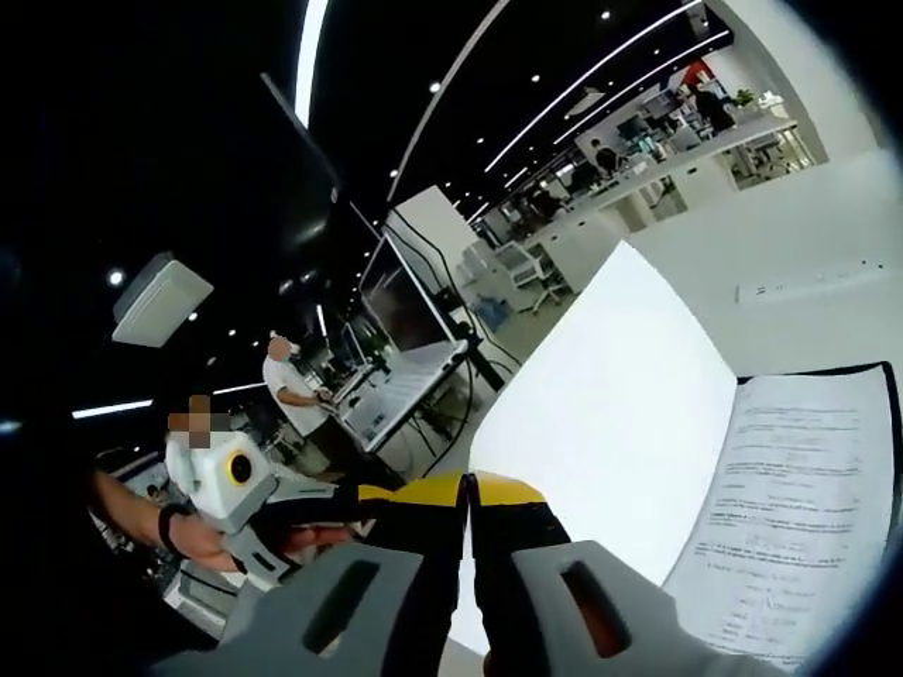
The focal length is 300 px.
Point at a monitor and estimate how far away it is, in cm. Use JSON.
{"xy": [397, 299], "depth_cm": 60.4}
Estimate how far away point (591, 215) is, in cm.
217.3
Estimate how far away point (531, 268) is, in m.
3.06
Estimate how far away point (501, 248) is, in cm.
325.9
